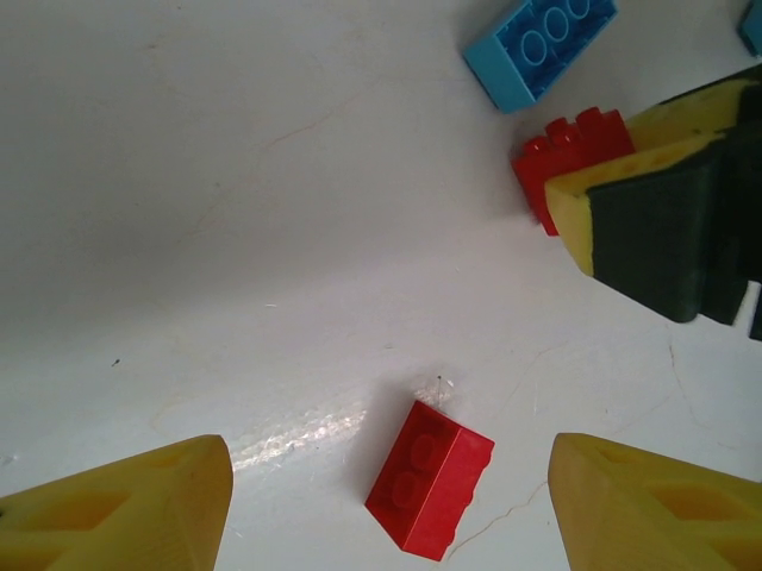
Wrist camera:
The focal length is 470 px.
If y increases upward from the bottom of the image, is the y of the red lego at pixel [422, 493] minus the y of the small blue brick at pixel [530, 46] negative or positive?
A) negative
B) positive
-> A
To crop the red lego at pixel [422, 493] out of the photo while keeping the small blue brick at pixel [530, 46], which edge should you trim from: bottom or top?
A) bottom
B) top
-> A
